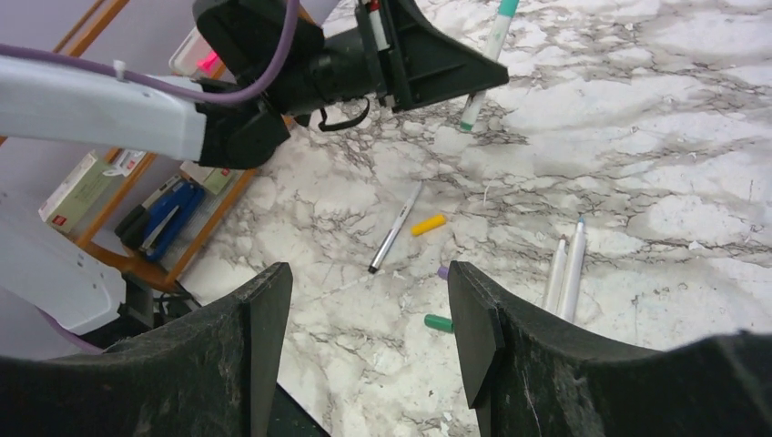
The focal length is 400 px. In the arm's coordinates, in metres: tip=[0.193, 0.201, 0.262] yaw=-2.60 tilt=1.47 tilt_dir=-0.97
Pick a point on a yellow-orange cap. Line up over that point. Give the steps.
Yellow-orange cap: at (428, 224)
Where the gripper would land: (517, 385)
Error right in the image ≈ -0.065 m
Error up in the image ≈ 0.177 m
Image right, in the arm's axes = (cos(yaw), sin(yaw)) = (cos(-2.60), sin(-2.60)) = (-0.857, -0.516)
Image up, in the arm's axes = (-sin(yaw), cos(yaw)) = (0.516, -0.857)
Move = error right · image right + error up · image up = -0.065 · (-0.857, -0.516) + 0.177 · (0.516, -0.857) = (0.147, -0.118) m
Target = tip + move = (0.193, 0.201) + (0.147, -0.118) = (0.340, 0.083) m
Length of the move = √(0.147² + (-0.118)²) = 0.189 m
Lined up already (within 0.02 m)? 0.189 ≥ 0.02, so no
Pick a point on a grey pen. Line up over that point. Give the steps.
Grey pen: at (396, 228)
Where the gripper would land: (517, 385)
Error right in the image ≈ -0.105 m
Error up in the image ≈ 0.184 m
Image right, in the arm's axes = (cos(yaw), sin(yaw)) = (cos(-2.60), sin(-2.60)) = (-0.857, -0.516)
Image up, in the arm's axes = (-sin(yaw), cos(yaw)) = (0.516, -0.857)
Move = error right · image right + error up · image up = -0.105 · (-0.857, -0.516) + 0.184 · (0.516, -0.857) = (0.185, -0.104) m
Target = tip + move = (0.193, 0.201) + (0.185, -0.104) = (0.378, 0.097) m
Length of the move = √(0.185² + (-0.104)²) = 0.212 m
Lined up already (within 0.02 m)? 0.212 ≥ 0.02, so no
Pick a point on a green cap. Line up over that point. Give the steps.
Green cap: at (438, 322)
Where the gripper would land: (517, 385)
Error right in the image ≈ -0.063 m
Error up in the image ≈ 0.064 m
Image right, in the arm's axes = (cos(yaw), sin(yaw)) = (cos(-2.60), sin(-2.60)) = (-0.857, -0.516)
Image up, in the arm's axes = (-sin(yaw), cos(yaw)) = (0.516, -0.857)
Move = error right · image right + error up · image up = -0.063 · (-0.857, -0.516) + 0.064 · (0.516, -0.857) = (0.087, -0.022) m
Target = tip + move = (0.193, 0.201) + (0.087, -0.022) = (0.280, 0.179) m
Length of the move = √(0.087² + (-0.022)²) = 0.090 m
Lined up already (within 0.02 m)? 0.090 ≥ 0.02, so no
